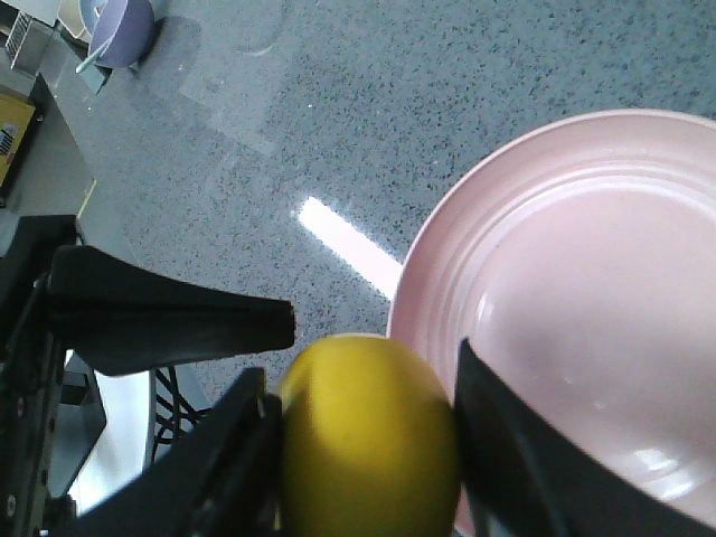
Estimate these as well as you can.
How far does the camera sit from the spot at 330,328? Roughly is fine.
37 centimetres
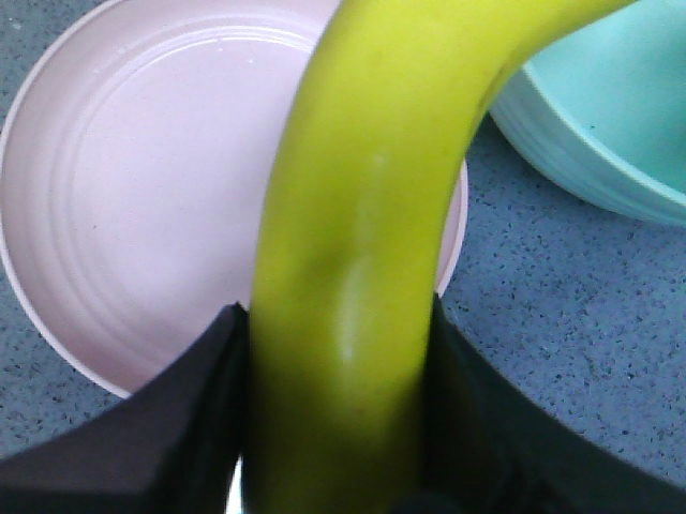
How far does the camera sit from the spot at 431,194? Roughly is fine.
11 centimetres
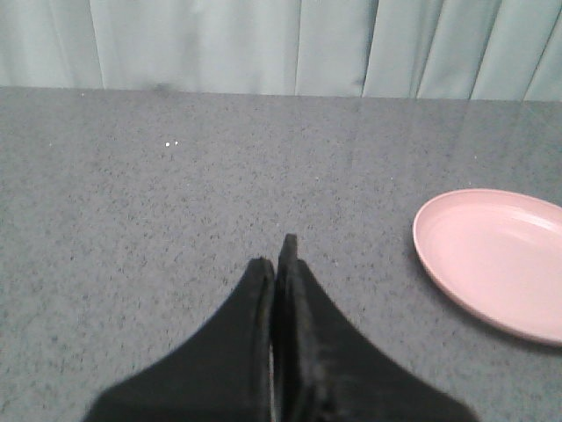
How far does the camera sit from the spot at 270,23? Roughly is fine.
67 centimetres
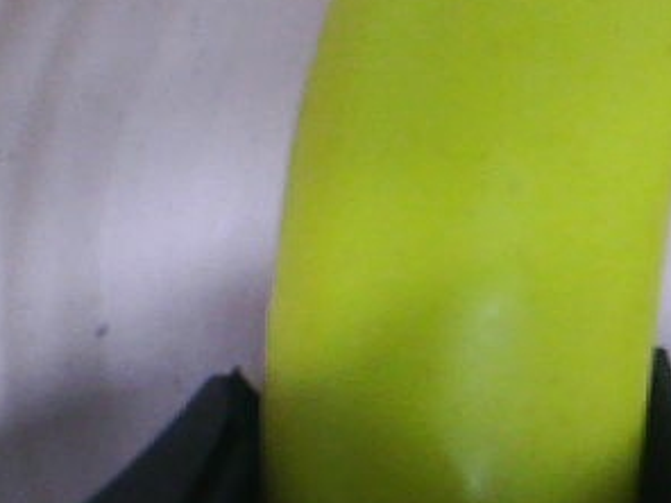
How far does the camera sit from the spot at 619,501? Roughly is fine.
10 centimetres
